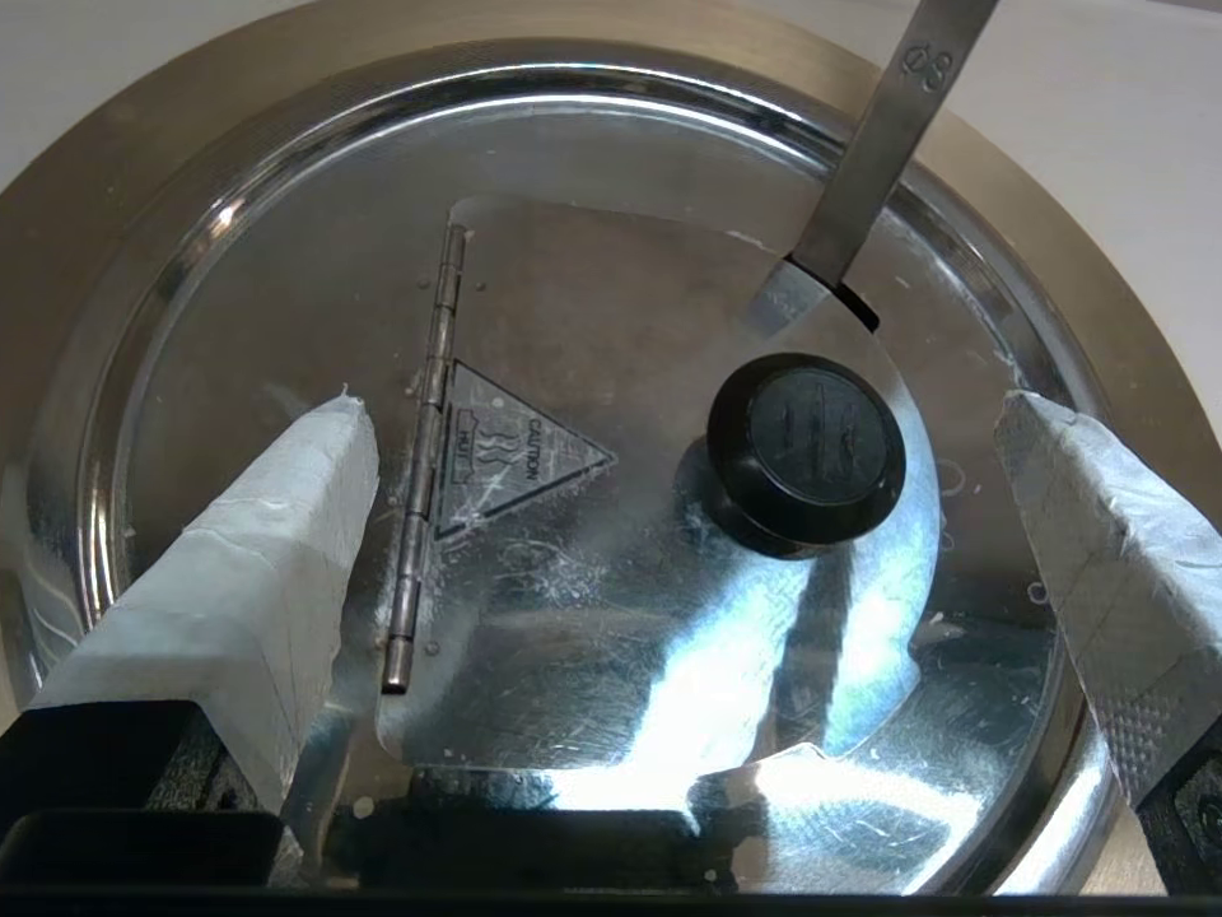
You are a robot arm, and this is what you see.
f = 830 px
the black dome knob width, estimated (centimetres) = 4.2
